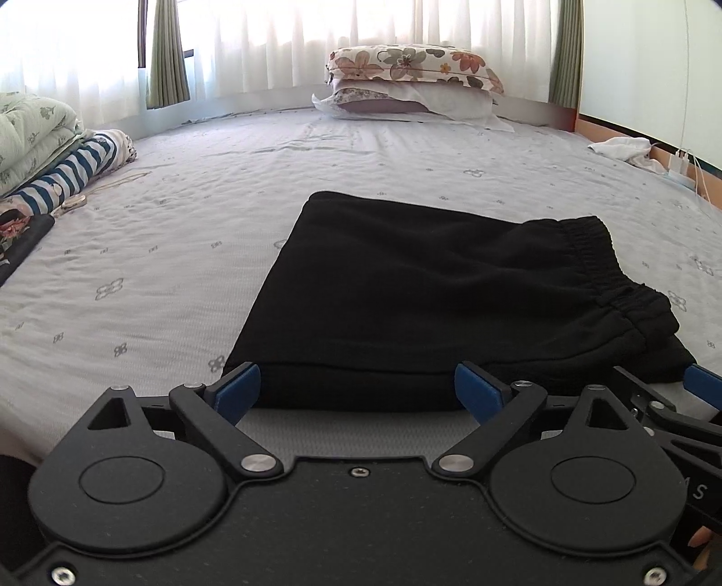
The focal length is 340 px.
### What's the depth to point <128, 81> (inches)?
Close to 45.9 inches.

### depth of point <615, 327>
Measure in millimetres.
177 millimetres from the camera.

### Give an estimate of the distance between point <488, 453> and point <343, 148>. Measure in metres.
Close to 0.738 metres.

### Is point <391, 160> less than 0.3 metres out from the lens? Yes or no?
No

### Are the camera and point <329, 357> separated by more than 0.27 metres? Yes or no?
No

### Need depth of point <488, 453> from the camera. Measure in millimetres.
61 millimetres, roughly.

